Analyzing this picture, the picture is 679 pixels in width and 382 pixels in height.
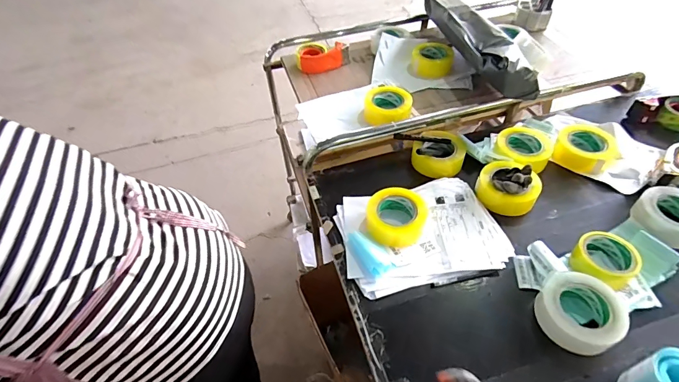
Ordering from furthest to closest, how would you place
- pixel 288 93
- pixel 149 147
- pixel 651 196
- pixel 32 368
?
pixel 149 147 → pixel 288 93 → pixel 651 196 → pixel 32 368

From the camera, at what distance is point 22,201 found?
0.47 m

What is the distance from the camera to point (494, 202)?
30.07 inches

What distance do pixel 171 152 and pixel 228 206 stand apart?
547 millimetres

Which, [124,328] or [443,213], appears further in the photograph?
[443,213]

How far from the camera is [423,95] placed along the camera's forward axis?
1001 mm

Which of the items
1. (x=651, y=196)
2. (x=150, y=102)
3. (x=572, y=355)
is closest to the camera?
(x=572, y=355)

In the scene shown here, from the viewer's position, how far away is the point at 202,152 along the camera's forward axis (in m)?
2.11

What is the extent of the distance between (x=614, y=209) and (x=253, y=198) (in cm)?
151.0

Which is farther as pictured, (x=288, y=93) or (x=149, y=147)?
(x=149, y=147)

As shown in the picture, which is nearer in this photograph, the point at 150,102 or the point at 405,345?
the point at 405,345

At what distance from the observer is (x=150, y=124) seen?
2335 mm

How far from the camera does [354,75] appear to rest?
106.4 centimetres

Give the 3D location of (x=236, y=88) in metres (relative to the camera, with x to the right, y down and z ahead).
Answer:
(-0.654, -0.650, 2.339)

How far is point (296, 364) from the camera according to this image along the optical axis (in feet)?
4.72

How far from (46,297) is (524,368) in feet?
2.29

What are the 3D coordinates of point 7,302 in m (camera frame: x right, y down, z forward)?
(-0.400, 0.134, 0.444)

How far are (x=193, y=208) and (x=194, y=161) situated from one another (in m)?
1.46

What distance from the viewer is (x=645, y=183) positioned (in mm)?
771

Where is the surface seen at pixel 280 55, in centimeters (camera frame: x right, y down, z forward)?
(-18.4, -42.2, 115.0)

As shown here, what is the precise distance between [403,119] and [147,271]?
0.64 m

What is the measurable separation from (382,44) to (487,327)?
0.80m

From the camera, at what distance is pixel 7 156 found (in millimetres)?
491
